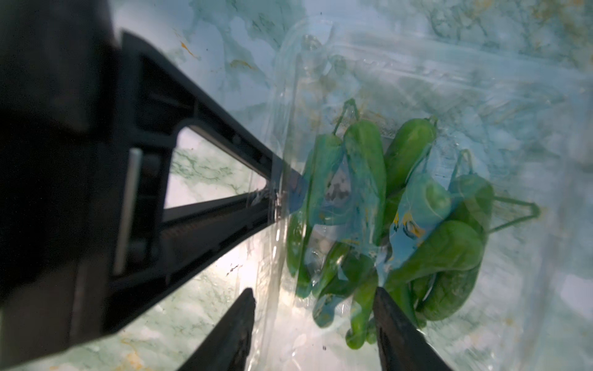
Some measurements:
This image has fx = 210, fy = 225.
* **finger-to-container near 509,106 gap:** 0.18 meters
